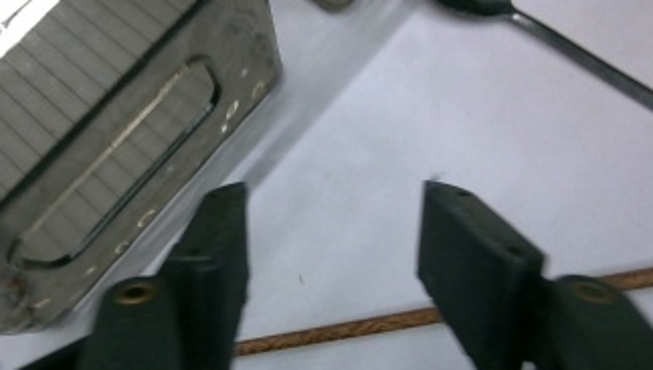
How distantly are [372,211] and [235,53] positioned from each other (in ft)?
0.267

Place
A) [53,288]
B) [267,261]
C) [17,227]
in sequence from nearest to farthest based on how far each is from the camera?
[17,227] < [53,288] < [267,261]

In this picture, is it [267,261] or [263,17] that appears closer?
[263,17]

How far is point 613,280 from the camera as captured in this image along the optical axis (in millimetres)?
171

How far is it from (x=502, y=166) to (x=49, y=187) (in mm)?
163

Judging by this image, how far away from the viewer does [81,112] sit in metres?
0.195

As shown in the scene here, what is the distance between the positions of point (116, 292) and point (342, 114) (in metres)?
0.140

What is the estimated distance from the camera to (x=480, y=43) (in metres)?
0.199

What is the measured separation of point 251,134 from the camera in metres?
0.192

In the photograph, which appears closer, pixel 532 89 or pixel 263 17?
pixel 263 17

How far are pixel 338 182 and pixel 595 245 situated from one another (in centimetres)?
10.2

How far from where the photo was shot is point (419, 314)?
0.556 ft

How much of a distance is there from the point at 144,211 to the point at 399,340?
0.361ft

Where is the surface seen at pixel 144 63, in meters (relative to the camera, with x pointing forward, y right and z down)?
(0.117, -0.050, -0.033)

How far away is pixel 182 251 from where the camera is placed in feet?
0.245

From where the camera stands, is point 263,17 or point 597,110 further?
point 597,110

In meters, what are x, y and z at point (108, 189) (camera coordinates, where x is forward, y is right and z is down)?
(0.184, -0.095, 0.002)

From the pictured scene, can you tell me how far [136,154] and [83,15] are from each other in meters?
0.083

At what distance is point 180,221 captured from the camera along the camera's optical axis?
0.597 feet

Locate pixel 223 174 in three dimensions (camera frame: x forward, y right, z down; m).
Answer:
(0.187, -0.045, -0.004)

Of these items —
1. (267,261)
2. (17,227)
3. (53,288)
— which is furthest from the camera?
(267,261)

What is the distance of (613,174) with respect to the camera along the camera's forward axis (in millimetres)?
182

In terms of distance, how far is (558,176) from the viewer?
18.2cm
